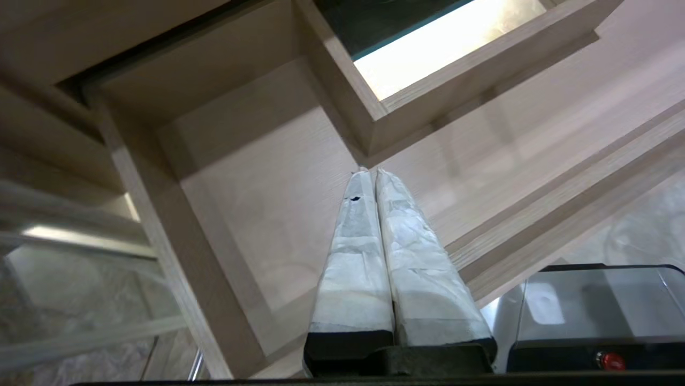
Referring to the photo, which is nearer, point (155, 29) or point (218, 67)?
point (155, 29)

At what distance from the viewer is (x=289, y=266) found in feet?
1.432

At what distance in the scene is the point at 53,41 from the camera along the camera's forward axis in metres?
0.293

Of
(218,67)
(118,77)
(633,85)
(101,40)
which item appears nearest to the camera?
(101,40)

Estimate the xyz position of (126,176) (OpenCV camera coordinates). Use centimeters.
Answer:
(-21.0, -2.8, 34.0)

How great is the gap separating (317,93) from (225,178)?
172 millimetres

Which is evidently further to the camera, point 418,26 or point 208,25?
point 418,26

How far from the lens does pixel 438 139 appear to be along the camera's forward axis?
1.541 ft

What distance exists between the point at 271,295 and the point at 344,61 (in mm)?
288

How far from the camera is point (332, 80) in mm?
422

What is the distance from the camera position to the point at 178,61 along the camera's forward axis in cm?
38.9

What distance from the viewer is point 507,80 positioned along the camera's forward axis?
0.479 meters

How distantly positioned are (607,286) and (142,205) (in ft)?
1.825

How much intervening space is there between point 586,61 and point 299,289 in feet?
1.715

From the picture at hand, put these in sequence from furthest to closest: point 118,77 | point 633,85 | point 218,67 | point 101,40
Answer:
1. point 633,85
2. point 218,67
3. point 118,77
4. point 101,40

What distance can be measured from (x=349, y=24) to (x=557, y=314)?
0.490 meters

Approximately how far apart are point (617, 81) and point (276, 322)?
1.914 feet

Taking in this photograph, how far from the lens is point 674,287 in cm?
44.5

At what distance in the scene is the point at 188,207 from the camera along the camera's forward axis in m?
0.436

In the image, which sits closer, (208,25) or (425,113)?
(208,25)

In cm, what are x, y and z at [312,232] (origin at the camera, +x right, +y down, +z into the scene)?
(-3.4, 3.6, 44.6)

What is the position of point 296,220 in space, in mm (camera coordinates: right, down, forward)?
(-56, 21, 448)

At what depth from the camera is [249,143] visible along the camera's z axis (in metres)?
0.467
